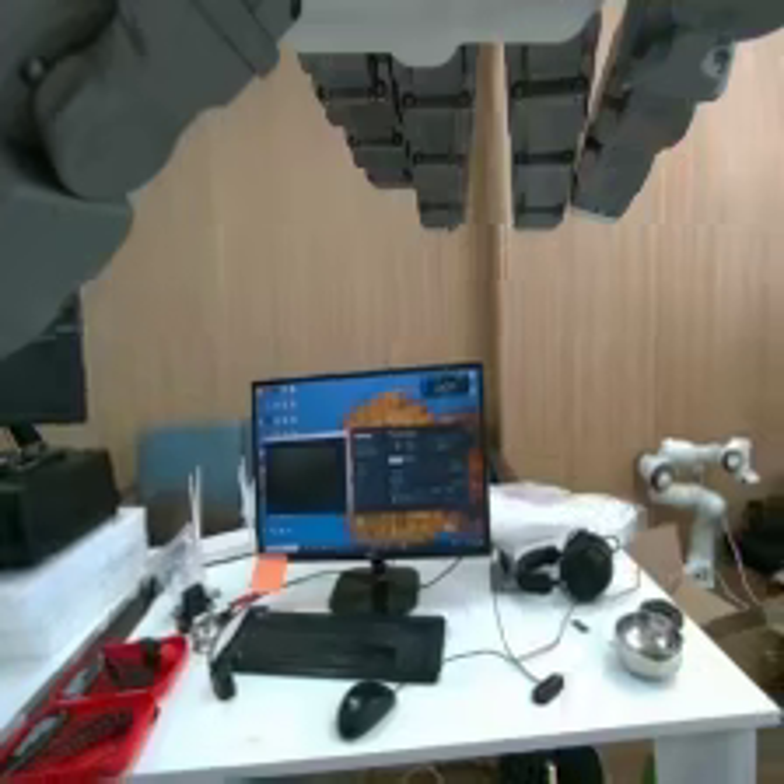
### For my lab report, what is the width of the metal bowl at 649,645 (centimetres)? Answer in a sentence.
The real width of the metal bowl at 649,645 is roughly 10.1 centimetres.

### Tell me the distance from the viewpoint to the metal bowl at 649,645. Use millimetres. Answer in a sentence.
The metal bowl at 649,645 sits 812 millimetres from the camera.

